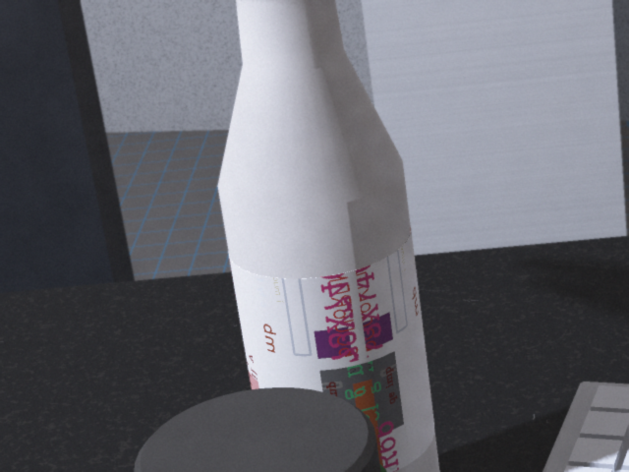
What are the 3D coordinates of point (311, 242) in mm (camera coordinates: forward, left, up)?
(504, 1, -2)

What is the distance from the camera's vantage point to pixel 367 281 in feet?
1.68

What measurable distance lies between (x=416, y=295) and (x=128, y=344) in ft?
0.79

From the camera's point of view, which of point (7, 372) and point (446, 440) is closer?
point (446, 440)

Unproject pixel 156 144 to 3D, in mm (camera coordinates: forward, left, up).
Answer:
(3129, 301, 175)

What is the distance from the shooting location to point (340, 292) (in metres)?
0.51

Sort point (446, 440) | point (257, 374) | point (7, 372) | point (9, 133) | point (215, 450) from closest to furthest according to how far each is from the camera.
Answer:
point (215, 450) < point (257, 374) < point (446, 440) < point (7, 372) < point (9, 133)

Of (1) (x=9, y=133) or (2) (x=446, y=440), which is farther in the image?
(1) (x=9, y=133)

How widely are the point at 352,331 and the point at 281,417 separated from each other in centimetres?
6.0

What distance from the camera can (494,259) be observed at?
0.78m

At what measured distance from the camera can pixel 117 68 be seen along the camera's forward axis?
124.58 inches

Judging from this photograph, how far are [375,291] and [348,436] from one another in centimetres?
7.6

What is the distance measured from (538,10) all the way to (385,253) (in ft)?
3.99

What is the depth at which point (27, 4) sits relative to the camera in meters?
1.69

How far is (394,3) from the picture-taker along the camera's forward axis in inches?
66.84

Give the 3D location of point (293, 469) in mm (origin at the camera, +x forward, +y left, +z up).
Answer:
(438, 6, -62)

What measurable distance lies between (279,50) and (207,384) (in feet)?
0.79

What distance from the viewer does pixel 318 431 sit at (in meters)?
0.46

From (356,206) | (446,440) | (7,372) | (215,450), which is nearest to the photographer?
(215,450)

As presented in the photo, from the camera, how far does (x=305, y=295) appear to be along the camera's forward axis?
51.1 cm

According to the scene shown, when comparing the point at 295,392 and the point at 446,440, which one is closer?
the point at 295,392

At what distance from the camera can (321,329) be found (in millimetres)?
516

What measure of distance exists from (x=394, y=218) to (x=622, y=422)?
137 mm
